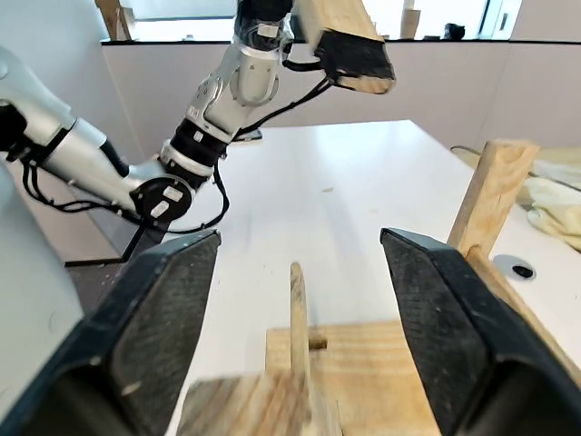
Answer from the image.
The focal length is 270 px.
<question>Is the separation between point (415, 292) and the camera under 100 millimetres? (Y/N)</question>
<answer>Y</answer>
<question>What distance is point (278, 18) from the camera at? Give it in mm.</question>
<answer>272 millimetres</answer>
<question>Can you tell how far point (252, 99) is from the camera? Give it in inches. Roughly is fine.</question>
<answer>13 inches</answer>
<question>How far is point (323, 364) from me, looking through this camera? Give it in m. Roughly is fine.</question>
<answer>0.30 metres</answer>
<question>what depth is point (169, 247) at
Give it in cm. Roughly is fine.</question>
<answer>8 centimetres</answer>
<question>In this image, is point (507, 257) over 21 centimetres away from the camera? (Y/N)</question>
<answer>Y</answer>
